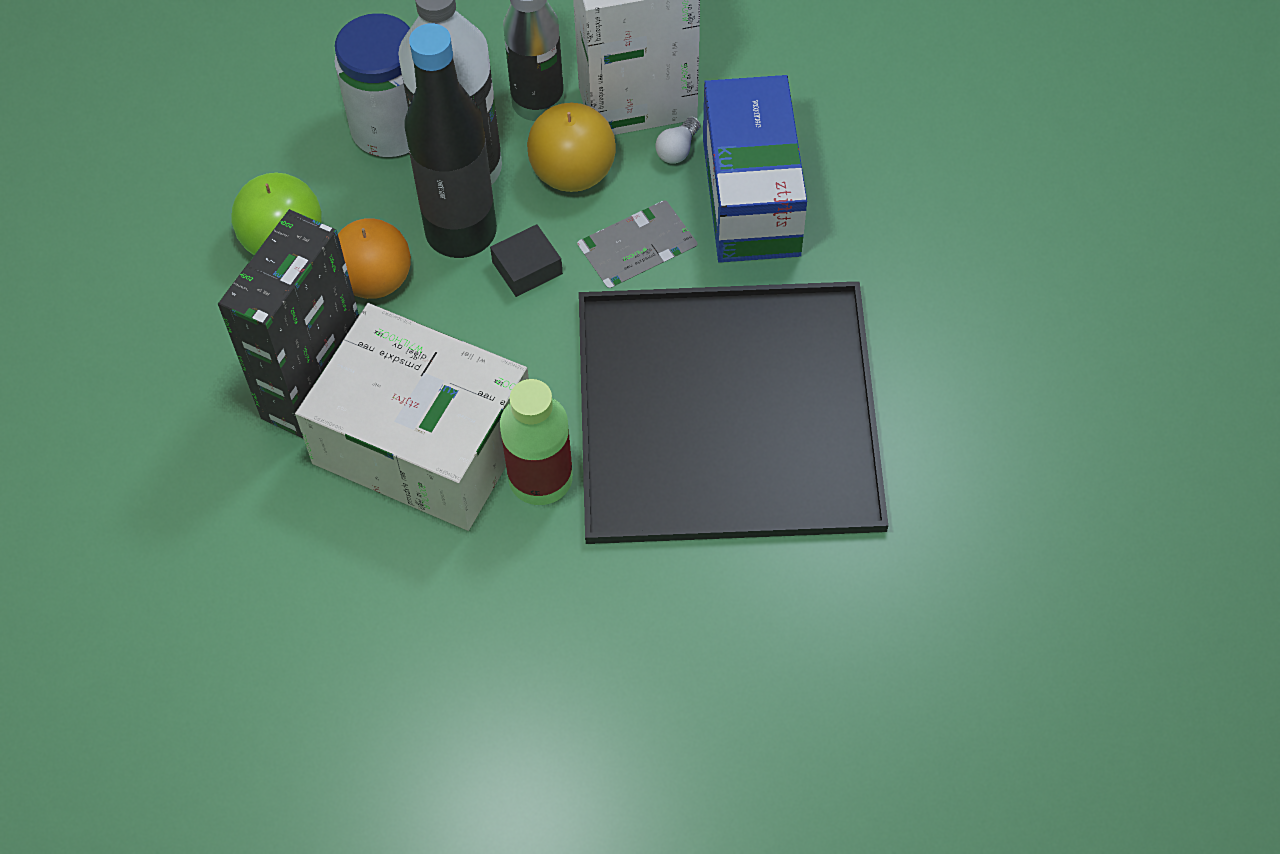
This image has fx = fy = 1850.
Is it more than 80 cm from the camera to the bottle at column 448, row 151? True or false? True.
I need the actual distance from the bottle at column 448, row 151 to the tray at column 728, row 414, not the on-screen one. 29 cm.
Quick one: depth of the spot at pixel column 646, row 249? 152 cm.
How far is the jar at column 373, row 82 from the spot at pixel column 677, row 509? 43 cm.
